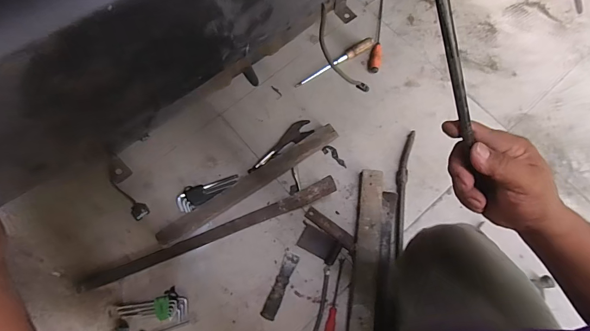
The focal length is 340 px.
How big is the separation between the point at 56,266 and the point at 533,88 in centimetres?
140.1

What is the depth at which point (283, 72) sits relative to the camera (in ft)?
3.351

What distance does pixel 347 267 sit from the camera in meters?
0.850

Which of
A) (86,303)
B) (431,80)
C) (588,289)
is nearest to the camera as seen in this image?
(588,289)

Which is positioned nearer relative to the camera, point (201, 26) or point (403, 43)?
point (201, 26)

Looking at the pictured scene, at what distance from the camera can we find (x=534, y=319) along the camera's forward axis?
1.545ft

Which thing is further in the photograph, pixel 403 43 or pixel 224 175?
pixel 403 43

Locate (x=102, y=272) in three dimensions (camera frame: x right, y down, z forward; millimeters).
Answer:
(-475, 267, 875)

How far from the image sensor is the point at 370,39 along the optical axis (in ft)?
3.350

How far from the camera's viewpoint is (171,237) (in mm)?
892

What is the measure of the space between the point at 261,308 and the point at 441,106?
73.2cm

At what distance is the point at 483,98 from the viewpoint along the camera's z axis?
0.975 metres

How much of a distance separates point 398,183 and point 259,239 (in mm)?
397

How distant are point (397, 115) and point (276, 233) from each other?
48.2 cm

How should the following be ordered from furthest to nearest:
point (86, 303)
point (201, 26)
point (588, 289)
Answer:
point (86, 303) → point (588, 289) → point (201, 26)

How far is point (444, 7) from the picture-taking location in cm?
24.0

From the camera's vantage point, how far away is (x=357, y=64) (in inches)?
40.26

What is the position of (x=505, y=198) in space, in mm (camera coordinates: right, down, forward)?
(202, 32, 312)

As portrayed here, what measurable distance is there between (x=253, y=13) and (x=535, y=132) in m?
0.961

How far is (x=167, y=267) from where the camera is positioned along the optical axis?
87.4cm

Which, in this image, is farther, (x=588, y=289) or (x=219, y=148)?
(x=219, y=148)

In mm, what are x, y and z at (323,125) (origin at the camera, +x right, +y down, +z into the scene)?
(81, -112, 956)

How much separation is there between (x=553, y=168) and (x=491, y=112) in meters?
0.228
